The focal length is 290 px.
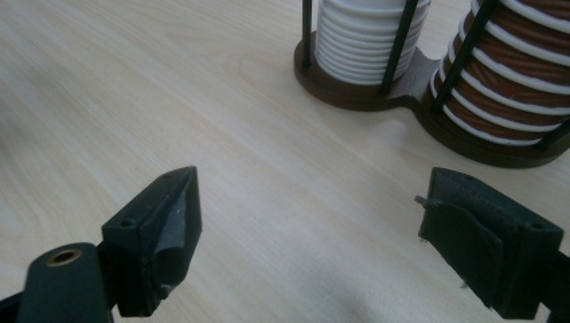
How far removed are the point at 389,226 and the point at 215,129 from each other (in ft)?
0.43

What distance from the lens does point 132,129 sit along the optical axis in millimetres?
212

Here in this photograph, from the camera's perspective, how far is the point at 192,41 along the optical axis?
281 mm

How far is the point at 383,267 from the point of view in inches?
5.93

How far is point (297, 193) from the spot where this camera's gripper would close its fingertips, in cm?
6.7

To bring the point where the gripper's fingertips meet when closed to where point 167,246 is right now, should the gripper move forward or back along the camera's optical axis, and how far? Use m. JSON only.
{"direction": "back", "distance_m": 0.042}

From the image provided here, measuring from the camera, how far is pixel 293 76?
247mm

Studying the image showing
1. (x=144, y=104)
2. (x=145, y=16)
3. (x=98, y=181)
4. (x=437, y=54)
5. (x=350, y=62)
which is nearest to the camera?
(x=98, y=181)

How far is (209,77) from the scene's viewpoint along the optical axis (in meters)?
0.25

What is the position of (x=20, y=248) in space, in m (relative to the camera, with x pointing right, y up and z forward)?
(-0.145, -0.048, 0.160)

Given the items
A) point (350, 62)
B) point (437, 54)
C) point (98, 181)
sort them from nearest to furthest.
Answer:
1. point (98, 181)
2. point (350, 62)
3. point (437, 54)

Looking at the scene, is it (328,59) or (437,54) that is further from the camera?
(437,54)

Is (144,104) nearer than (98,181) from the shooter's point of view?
No

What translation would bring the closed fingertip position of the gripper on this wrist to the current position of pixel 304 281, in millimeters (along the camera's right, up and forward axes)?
(1, -54, 35)

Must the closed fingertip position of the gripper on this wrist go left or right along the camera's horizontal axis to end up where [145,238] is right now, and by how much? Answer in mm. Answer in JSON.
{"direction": "left", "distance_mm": 39}

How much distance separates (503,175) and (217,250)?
180 mm

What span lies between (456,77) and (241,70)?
0.16 metres

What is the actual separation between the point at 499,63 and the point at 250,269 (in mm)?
171

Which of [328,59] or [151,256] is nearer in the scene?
[151,256]

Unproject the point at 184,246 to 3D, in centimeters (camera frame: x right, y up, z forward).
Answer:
(-2.6, -2.2, 7.6)

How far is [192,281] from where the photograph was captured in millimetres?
148

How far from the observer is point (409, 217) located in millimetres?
167

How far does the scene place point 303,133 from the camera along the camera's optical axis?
20.7 centimetres

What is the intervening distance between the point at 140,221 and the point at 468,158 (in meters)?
0.20

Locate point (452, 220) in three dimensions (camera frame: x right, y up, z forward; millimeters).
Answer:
(46, -16, 80)

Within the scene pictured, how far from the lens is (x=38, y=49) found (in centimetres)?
27.6

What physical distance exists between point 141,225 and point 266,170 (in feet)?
0.42
